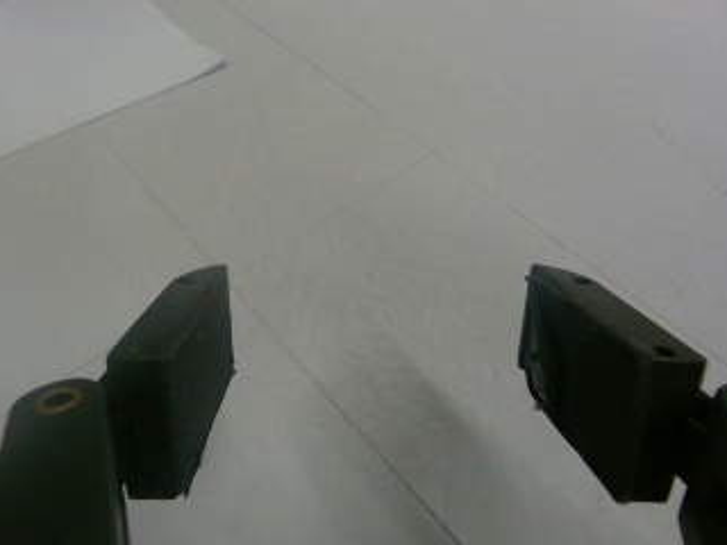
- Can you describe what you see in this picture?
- My two open gripper fingers are above a pale surface marked with thin lines, with the corner of a flat sheet at the upper left.
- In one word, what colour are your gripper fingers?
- Black
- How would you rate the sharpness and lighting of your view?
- Slightly soft, dim and grainy
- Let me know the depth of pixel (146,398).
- 66 mm
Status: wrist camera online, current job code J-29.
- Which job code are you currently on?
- The current job code is J-29.
